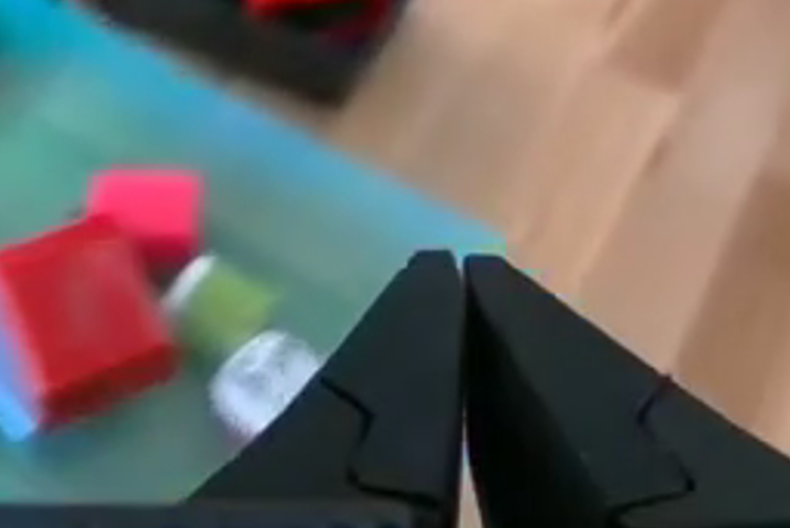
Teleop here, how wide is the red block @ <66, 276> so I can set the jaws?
4.6cm
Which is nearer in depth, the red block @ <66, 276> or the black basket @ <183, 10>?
the red block
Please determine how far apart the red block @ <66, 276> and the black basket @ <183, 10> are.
13.9cm
